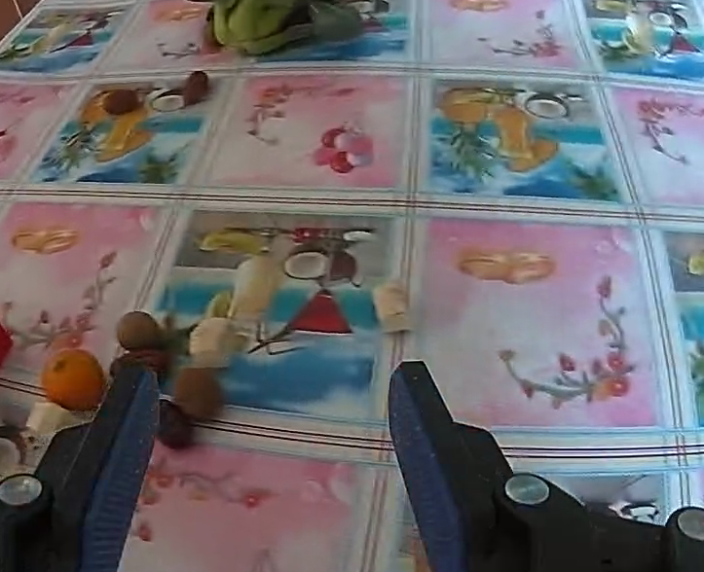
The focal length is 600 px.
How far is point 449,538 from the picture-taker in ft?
0.25

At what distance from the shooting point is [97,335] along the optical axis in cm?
30.9

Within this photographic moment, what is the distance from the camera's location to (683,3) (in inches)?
18.48

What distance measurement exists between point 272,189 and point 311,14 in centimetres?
16.4

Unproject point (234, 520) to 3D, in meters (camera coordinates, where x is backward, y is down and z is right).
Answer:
(-0.246, 0.104, -0.048)

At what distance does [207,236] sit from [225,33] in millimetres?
202

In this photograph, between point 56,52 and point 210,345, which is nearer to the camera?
point 210,345

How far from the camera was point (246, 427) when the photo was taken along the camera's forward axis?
10.80 inches

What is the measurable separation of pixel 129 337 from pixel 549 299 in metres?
0.22

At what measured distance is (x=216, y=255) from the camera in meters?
0.34

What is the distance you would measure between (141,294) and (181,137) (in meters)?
0.14

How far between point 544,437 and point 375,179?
0.19 metres

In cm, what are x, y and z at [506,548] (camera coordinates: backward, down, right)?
(-7.2, 3.4, 2.1)

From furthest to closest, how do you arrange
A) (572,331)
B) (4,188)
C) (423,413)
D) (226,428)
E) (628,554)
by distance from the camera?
(4,188)
(572,331)
(226,428)
(423,413)
(628,554)

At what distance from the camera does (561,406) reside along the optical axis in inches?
10.64

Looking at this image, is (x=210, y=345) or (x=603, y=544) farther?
(x=210, y=345)

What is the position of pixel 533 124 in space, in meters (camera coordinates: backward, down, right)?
(-0.393, -0.108, 0.128)

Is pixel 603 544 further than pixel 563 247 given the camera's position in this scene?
No

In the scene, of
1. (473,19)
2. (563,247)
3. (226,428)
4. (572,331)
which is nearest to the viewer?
(226,428)

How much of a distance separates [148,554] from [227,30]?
0.39 m

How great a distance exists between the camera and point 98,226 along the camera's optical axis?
14.12 inches

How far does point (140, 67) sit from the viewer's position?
474 mm

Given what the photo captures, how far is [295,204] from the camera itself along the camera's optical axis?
358 millimetres
